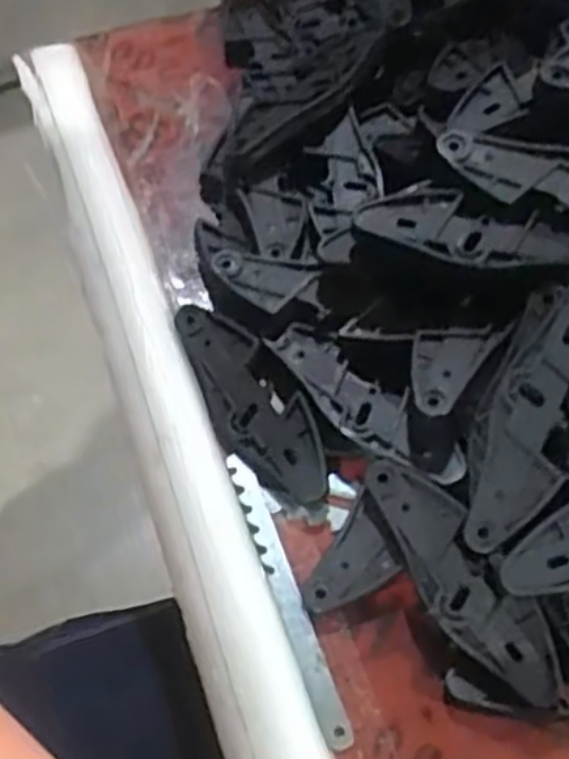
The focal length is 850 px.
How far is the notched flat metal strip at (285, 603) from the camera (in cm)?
40.3
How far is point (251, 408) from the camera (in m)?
0.429
